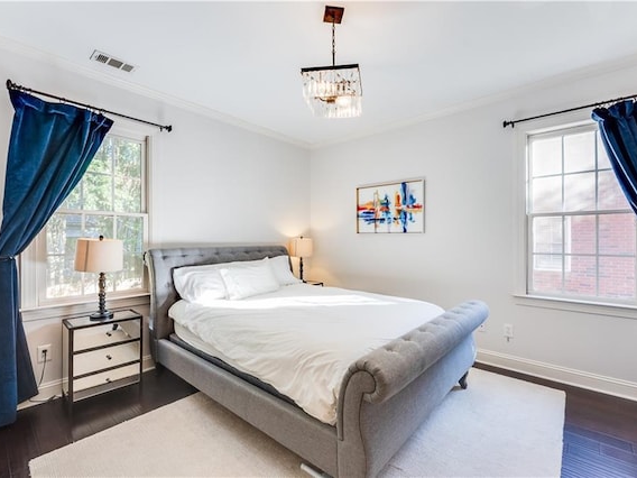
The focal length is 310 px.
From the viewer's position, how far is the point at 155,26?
7.23ft

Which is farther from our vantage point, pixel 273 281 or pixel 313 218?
pixel 313 218

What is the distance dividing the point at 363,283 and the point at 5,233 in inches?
139

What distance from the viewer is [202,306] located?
2745 mm

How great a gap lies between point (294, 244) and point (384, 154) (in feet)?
5.72

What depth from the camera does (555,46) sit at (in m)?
2.33

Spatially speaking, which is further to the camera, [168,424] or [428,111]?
[428,111]

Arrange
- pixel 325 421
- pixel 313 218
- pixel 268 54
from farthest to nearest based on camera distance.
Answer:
pixel 313 218, pixel 268 54, pixel 325 421

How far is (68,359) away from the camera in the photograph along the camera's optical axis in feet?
7.96

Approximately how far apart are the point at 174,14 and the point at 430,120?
2.75m

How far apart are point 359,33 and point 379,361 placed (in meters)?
2.19

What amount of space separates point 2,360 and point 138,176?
1.80 meters

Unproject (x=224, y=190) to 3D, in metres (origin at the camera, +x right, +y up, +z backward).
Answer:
(-1.14, 0.59, -3.83)

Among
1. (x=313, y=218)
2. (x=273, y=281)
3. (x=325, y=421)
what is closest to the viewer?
(x=325, y=421)

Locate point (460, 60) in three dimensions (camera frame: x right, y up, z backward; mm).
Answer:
(1180, 1482, -2538)

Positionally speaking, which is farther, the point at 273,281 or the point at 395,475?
the point at 273,281

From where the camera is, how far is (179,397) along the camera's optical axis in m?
2.64

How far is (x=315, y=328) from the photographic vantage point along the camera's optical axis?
2.07 m

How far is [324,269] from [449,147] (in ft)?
7.97

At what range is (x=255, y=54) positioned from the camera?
8.25 feet

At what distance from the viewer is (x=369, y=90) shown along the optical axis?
310 centimetres

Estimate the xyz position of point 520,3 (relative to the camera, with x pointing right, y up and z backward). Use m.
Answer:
(1.28, 1.49, -1.92)

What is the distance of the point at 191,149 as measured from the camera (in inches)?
138
